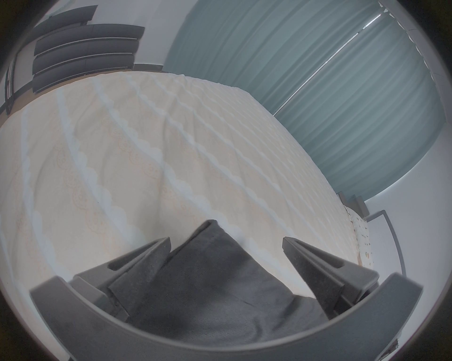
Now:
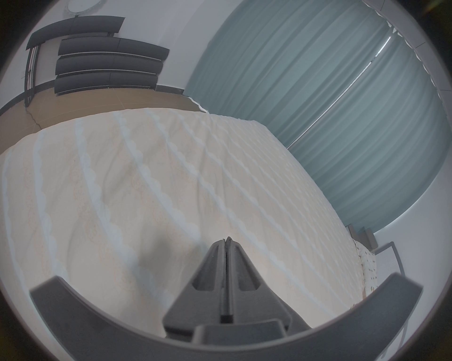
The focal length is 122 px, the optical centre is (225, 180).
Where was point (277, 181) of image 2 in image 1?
[257, 134]
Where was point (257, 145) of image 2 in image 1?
[236, 104]
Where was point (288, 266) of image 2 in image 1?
[272, 208]
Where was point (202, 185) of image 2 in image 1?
[171, 123]
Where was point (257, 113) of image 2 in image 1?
[240, 81]
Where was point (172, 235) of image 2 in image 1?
[135, 159]
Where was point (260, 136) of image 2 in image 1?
[241, 98]
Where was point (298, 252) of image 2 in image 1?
[282, 197]
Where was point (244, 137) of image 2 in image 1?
[222, 96]
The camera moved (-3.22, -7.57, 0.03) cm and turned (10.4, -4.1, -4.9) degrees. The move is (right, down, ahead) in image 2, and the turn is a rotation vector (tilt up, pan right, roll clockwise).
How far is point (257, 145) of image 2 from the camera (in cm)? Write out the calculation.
Match in image 1: (236, 104)
Lens distortion: too large to triangulate
Depth by eye ≈ 50.9 cm
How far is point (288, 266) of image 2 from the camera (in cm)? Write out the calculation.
Match in image 1: (272, 208)
Lens distortion: too large to triangulate
Depth by eye ≈ 19.6 cm
